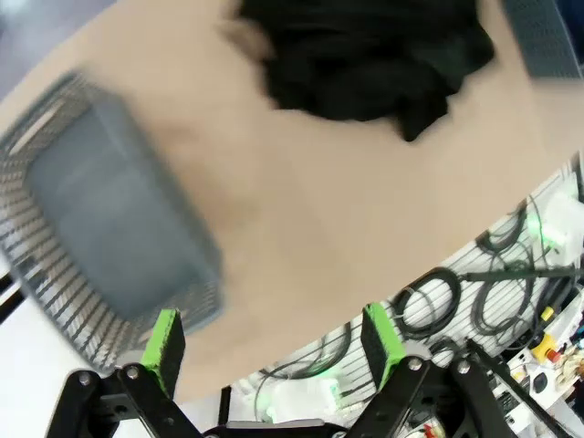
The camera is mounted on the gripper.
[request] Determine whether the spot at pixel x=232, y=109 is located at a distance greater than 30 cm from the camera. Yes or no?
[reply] Yes
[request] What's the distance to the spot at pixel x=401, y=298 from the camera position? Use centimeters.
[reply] The range from the camera to the spot at pixel x=401, y=298 is 67.4 cm.
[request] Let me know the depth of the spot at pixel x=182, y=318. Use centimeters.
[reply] The camera sees the spot at pixel x=182, y=318 at a depth of 38.2 cm.
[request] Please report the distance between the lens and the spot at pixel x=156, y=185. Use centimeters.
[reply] From the lens, the spot at pixel x=156, y=185 is about 33.5 cm away.
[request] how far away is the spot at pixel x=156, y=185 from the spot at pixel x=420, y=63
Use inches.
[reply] A string stretched from the spot at pixel x=420, y=63 to the spot at pixel x=156, y=185 would measure 11.9 in.
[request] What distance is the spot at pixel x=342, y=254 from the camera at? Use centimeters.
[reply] In this image, the depth of the spot at pixel x=342, y=254 is roughly 48.0 cm.
